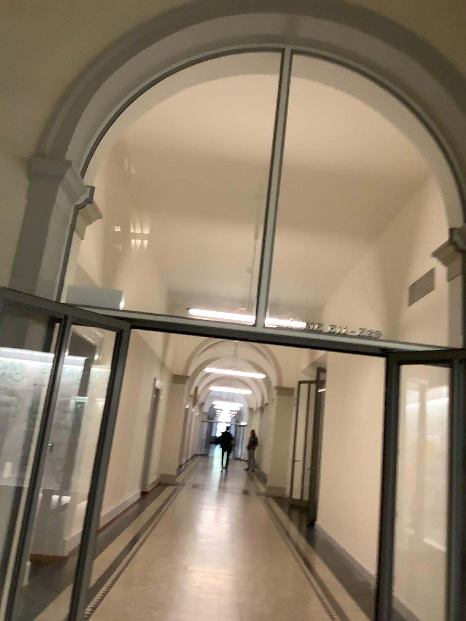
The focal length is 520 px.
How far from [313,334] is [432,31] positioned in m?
2.21

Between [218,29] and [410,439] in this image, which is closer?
[218,29]

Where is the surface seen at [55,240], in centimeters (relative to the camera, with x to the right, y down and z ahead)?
(-108, -42, 315)

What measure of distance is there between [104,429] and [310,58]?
296 cm

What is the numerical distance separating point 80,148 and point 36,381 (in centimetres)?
147

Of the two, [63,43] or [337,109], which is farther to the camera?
[337,109]

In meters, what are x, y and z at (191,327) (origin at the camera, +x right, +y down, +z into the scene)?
(-0.26, 0.11, 3.16)

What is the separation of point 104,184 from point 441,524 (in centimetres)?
347

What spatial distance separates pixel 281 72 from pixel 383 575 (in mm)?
3293

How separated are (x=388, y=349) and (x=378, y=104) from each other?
1.93m

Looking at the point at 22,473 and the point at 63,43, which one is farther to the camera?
the point at 63,43

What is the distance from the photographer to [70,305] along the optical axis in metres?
2.92

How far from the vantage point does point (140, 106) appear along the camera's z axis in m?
3.80

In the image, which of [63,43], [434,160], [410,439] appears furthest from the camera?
[410,439]

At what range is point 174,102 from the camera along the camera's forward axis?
4.12 m

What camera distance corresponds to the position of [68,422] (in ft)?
9.40

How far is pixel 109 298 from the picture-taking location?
11.2ft

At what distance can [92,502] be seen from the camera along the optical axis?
2898mm

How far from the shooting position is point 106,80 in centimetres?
337

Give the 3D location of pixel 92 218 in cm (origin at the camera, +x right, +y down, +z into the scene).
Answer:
(-102, -65, 374)

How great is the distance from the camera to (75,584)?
2.81 m

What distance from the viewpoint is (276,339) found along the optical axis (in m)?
3.28

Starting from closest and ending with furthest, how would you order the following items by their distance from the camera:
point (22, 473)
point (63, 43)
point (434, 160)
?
point (22, 473) < point (63, 43) < point (434, 160)
